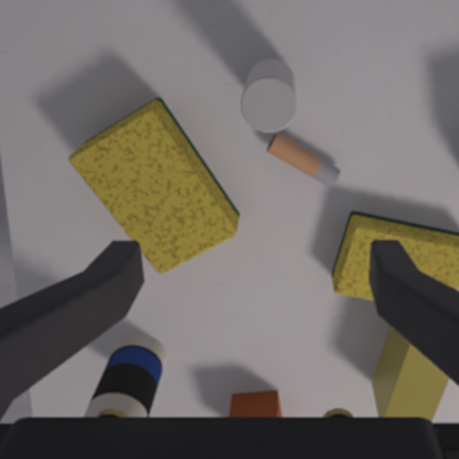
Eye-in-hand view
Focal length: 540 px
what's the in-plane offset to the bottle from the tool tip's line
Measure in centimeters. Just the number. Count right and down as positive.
(-10.5, 18.1)
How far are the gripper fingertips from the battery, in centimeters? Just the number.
20.8
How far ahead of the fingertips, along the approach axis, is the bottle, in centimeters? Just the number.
17.8
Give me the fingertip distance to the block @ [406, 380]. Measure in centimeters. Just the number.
27.3
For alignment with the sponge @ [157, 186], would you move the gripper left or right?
left
